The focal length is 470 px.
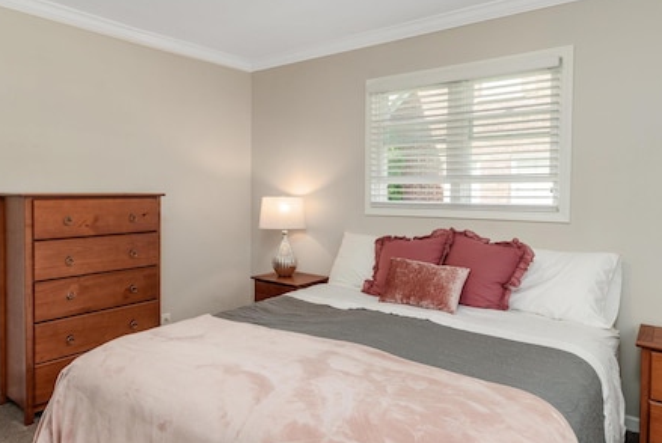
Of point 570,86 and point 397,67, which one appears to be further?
point 397,67

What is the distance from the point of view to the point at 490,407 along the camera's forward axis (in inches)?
57.0

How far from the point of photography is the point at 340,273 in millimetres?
3393

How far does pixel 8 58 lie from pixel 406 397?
2.96m

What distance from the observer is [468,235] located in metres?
2.99

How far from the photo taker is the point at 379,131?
11.7 feet

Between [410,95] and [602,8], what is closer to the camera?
[602,8]

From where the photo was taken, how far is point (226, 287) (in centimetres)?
423

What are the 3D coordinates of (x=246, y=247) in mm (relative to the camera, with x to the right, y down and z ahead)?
(-793, 243, 4421)

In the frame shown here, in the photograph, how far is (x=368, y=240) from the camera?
343 cm

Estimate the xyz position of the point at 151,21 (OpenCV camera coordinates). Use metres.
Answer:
(-1.26, -1.40, 3.23)

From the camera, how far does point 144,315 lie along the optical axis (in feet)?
10.3

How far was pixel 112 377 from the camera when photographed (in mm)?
1778

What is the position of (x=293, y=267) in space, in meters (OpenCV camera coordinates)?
(-0.30, 0.36, 3.80)

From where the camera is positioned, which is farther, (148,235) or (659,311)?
(148,235)

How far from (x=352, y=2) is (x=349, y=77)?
81 centimetres

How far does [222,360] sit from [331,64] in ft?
8.97

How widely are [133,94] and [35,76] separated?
2.19 ft

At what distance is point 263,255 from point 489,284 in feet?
7.32

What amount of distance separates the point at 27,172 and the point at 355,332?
2.28 metres

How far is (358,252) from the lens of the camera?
11.1 feet
